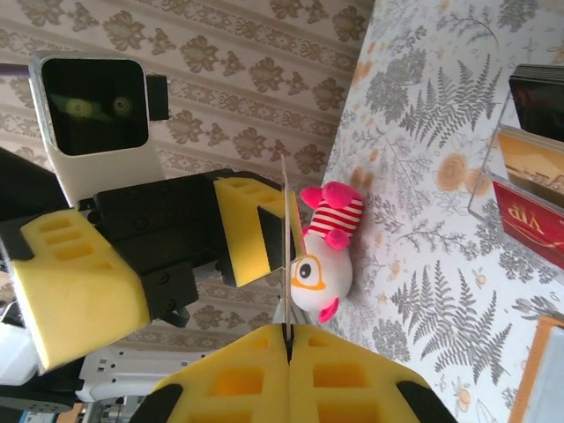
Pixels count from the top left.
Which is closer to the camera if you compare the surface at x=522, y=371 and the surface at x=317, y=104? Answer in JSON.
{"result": "surface at x=522, y=371"}

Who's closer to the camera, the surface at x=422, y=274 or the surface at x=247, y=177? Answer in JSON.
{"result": "surface at x=247, y=177"}

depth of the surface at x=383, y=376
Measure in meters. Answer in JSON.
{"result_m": 0.063}

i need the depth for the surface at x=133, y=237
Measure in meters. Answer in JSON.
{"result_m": 0.170}

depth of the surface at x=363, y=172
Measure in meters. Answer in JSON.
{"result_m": 0.546}

